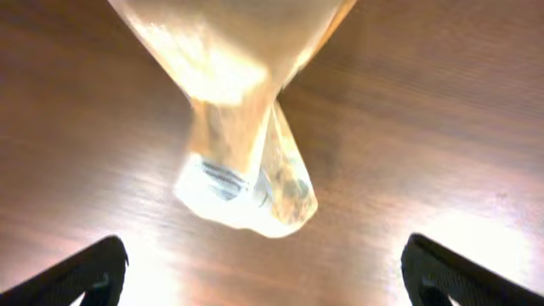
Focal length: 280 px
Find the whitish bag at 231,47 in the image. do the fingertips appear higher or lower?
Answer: lower
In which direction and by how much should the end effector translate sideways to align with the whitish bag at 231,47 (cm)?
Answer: left 1.9cm
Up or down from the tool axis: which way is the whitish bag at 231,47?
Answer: up
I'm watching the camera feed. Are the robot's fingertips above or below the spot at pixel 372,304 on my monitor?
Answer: above
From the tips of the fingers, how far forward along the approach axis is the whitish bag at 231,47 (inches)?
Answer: 2.8in
